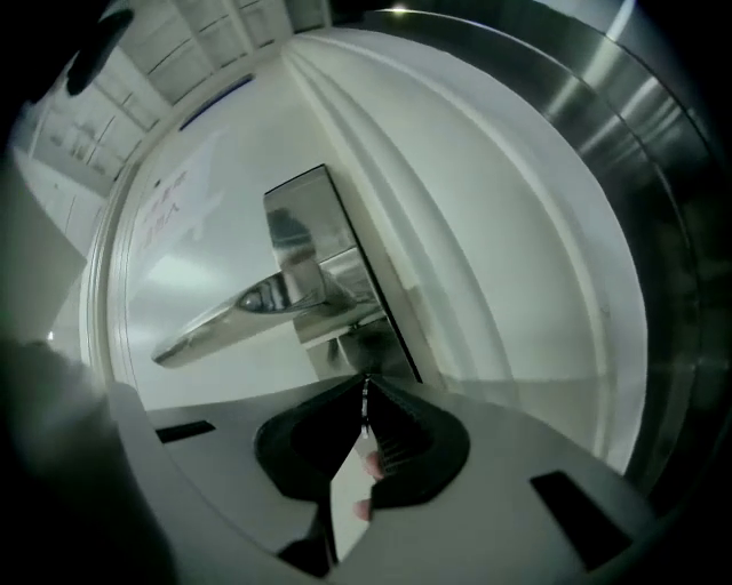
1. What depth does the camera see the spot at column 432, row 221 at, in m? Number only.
0.097
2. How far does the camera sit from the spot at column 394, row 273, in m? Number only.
0.127
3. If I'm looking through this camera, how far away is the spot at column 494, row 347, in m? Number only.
0.083
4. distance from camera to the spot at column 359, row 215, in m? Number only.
0.135
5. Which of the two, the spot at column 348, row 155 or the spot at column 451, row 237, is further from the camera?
spot at column 348, row 155
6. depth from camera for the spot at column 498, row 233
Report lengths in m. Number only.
0.082
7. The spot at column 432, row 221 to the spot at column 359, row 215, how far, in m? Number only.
0.063
